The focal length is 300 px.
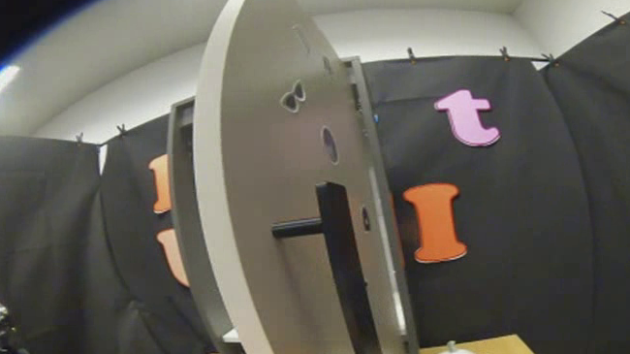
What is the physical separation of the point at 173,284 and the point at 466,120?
136.3cm

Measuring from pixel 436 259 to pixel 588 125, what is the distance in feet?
2.76

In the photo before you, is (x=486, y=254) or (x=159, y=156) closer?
(x=486, y=254)

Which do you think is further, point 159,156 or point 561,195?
point 159,156

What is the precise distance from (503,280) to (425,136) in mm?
612

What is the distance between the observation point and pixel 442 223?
85.7 cm

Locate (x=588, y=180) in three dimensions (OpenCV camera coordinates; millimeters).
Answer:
(931, -87, 693)

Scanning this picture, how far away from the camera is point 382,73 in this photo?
3.357 ft

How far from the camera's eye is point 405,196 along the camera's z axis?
2.974 ft

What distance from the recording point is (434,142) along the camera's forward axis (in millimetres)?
917

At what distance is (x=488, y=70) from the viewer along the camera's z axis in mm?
922

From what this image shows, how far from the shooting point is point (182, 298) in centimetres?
108.8

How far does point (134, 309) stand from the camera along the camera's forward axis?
41.07 inches

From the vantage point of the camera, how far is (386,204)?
446mm

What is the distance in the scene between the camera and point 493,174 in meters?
0.84

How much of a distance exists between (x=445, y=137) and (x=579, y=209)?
567mm

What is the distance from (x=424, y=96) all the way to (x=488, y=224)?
1.834 ft

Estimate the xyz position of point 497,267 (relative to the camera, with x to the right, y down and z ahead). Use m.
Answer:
(0.591, 0.304, 0.775)

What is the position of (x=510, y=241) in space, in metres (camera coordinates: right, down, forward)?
(0.629, 0.205, 0.778)

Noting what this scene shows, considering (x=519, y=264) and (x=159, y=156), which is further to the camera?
(x=159, y=156)

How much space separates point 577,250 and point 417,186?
0.64m
